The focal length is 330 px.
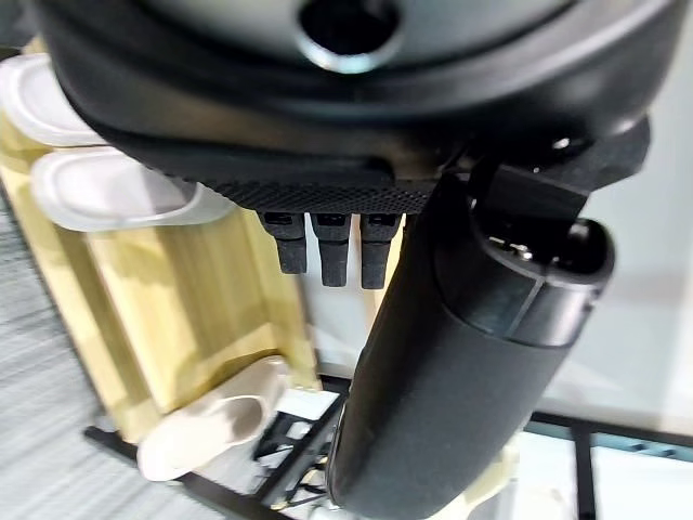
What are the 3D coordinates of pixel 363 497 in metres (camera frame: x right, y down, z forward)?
(0.000, 0.054, 0.079)

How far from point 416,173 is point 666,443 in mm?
596

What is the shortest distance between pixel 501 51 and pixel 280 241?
0.125m

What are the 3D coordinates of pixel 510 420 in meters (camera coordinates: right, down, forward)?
(0.029, 0.029, 0.064)

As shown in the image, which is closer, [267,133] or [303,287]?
[267,133]

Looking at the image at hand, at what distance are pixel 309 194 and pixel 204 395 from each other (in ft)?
1.532

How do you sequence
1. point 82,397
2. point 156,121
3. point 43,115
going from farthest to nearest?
1. point 82,397
2. point 43,115
3. point 156,121

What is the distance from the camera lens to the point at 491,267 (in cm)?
5.0

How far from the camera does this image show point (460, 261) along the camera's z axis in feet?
0.173

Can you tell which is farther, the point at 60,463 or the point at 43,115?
the point at 60,463

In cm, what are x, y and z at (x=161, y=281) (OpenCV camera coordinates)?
(-25.7, 1.0, 42.1)

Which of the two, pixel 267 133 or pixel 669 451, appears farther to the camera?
pixel 669 451

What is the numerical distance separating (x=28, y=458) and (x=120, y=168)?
1.673ft

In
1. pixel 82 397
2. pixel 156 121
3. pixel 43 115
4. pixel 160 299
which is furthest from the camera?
pixel 82 397

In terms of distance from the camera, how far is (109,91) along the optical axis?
5.1 cm

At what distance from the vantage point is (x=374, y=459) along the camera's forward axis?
7.4 cm

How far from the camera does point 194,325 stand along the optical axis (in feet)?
1.541

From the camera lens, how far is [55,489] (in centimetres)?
53.7

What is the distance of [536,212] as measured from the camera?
0.175 ft

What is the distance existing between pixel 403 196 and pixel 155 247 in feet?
1.385

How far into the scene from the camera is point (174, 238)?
43.3 cm

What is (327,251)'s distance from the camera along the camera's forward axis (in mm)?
172

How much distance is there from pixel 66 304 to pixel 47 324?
0.086 m
